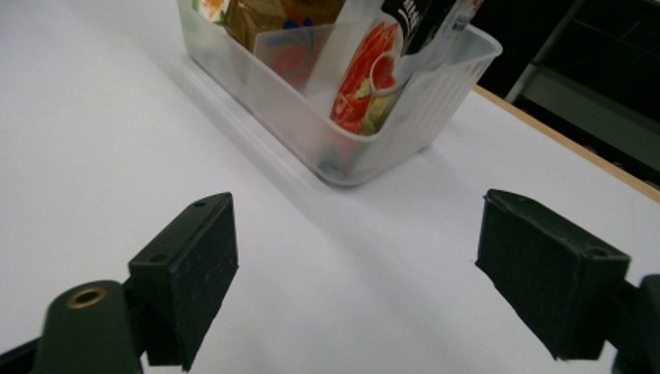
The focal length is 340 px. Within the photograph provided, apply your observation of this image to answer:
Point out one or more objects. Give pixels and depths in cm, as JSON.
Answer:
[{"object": "tub", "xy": [405, 117], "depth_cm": 19.5}, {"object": "brown packet", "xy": [266, 21], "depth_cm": 22.9}]

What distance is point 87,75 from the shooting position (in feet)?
0.841

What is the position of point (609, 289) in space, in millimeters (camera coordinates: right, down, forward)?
(55, 20, 65)

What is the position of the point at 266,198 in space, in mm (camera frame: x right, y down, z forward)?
(-39, 7, 214)

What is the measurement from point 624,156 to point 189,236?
223.5 centimetres

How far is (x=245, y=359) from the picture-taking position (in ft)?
0.486

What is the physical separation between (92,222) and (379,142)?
16.1 cm

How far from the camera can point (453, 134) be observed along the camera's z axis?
0.318 m

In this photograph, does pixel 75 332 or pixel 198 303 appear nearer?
pixel 75 332

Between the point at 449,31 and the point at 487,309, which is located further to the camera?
the point at 487,309

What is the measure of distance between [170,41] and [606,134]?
5.533ft

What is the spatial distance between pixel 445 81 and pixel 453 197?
0.094 meters

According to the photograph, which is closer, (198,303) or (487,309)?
(198,303)

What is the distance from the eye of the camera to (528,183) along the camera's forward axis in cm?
29.4

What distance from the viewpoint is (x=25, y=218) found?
169 mm

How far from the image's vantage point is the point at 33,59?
253mm

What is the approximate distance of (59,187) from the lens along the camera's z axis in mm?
186

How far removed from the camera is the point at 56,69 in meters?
0.253
